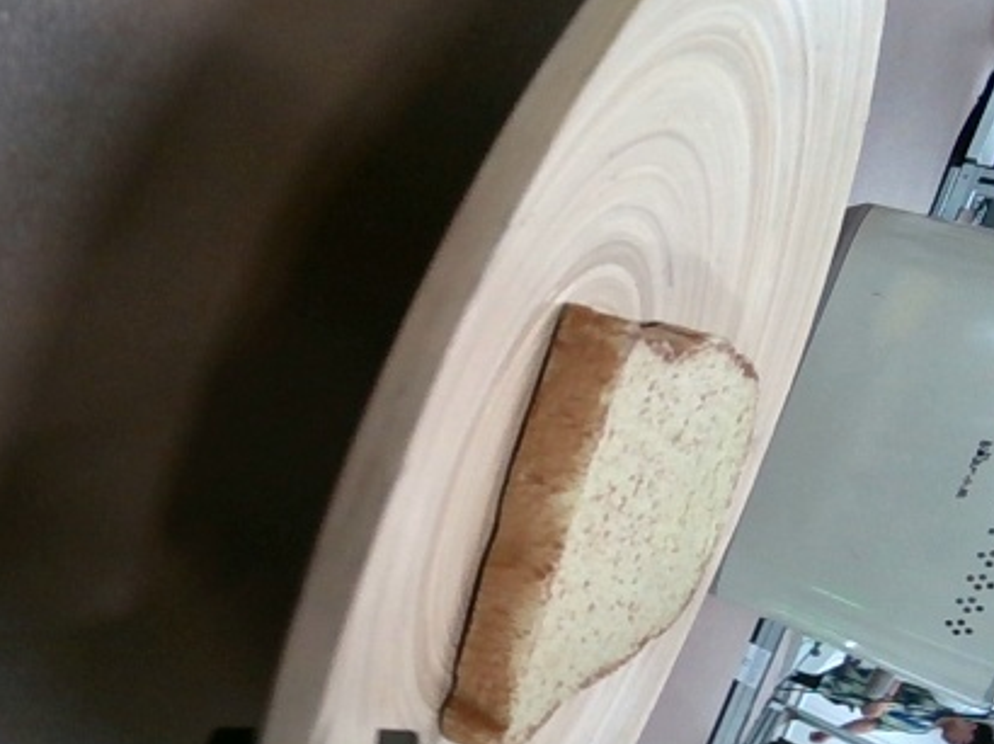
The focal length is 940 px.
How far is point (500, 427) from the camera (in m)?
0.21
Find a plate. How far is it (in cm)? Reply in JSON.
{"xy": [655, 144], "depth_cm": 21.5}
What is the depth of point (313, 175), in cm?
15.0
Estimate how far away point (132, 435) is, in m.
0.14
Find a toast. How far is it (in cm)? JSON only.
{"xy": [609, 514], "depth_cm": 24.1}
